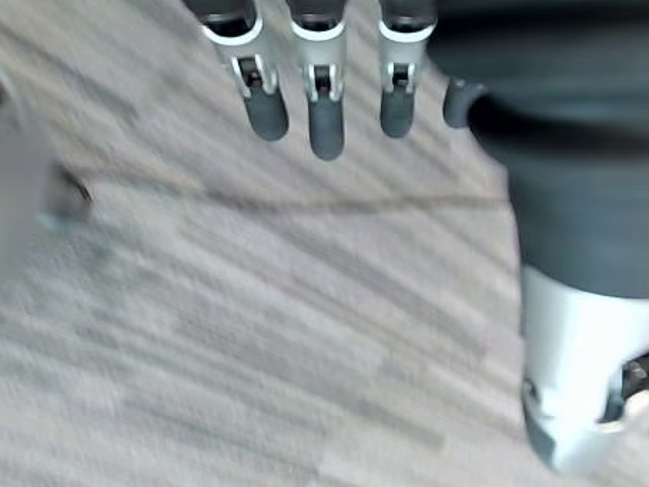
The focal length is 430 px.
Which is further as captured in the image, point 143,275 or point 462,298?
point 462,298

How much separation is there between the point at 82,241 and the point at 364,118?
408 mm

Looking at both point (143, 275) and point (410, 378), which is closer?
point (143, 275)

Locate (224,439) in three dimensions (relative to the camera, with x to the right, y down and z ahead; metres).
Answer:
(-0.137, 0.274, 0.638)

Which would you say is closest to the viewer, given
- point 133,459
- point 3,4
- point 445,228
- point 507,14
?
point 507,14

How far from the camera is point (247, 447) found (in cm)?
65.1

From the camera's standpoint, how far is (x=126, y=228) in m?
0.565

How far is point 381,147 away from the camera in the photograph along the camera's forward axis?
664 mm

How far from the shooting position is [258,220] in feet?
2.027

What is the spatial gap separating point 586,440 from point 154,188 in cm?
52.9

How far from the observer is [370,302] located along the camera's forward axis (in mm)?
692

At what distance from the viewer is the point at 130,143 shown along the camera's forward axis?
1.811ft

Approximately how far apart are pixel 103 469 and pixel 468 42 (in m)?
0.676

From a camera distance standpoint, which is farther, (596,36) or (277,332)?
(277,332)

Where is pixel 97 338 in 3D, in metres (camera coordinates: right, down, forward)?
(-0.272, 0.114, 0.563)

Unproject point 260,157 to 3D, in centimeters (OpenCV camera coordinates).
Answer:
(-8.8, -12.1, 60.6)

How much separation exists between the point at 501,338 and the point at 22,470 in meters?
0.727

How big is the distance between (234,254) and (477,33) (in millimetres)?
565

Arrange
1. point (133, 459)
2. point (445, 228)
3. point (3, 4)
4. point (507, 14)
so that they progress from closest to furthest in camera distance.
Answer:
point (507, 14) < point (3, 4) < point (133, 459) < point (445, 228)

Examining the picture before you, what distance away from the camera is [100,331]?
563mm

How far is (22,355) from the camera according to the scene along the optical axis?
54.1cm

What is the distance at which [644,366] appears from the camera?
0.154 metres

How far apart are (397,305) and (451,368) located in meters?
0.166
